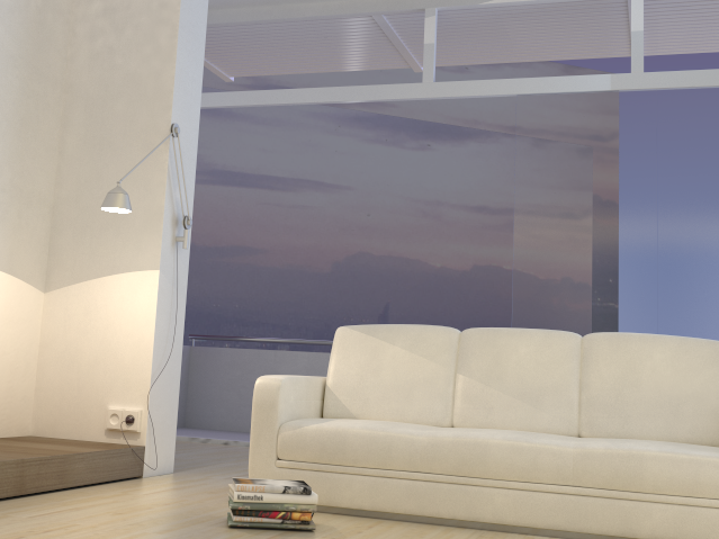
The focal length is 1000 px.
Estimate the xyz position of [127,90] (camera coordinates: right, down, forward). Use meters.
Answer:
(-1.31, -1.01, 5.51)

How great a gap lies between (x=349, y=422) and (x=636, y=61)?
13.6ft

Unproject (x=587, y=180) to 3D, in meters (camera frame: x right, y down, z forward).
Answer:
(1.65, -0.65, 7.33)

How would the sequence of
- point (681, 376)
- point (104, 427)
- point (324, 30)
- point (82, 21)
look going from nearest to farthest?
point (681, 376)
point (104, 427)
point (82, 21)
point (324, 30)

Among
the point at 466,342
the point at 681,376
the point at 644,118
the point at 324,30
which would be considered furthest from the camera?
the point at 324,30

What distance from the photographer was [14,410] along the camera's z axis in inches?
207

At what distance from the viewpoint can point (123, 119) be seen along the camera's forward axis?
18.0ft

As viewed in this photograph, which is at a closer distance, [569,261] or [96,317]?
[96,317]

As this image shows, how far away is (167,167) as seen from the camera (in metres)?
5.38

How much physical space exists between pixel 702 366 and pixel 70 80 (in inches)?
145

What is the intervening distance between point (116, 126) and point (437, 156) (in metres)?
8.26

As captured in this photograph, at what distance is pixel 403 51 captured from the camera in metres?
8.89

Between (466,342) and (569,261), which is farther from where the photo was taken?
(569,261)

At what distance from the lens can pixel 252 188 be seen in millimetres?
12279

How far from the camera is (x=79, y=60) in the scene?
5.62 metres

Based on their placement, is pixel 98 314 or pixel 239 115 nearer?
pixel 98 314

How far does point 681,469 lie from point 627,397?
663 millimetres

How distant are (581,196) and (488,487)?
3.64 metres

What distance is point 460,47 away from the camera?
347 inches

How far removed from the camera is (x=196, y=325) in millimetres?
11862

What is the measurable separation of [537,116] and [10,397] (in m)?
4.30

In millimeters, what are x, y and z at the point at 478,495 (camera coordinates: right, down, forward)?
(481, 915, 4163)

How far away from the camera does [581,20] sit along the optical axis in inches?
316
